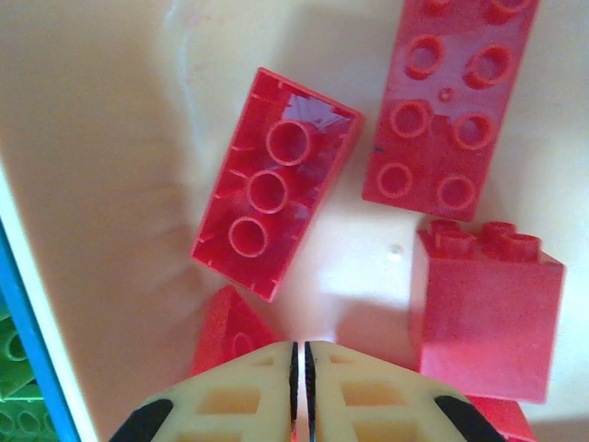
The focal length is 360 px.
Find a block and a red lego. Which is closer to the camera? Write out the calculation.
Block: at (234, 331), depth ≈ 12.2 cm
Red lego: at (458, 48), depth ≈ 9.5 cm
Compare the depths: 9.5 < 12.2
Closer to the camera: red lego
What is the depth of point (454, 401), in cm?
6.1
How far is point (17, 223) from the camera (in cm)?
7.7
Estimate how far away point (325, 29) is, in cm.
11.2
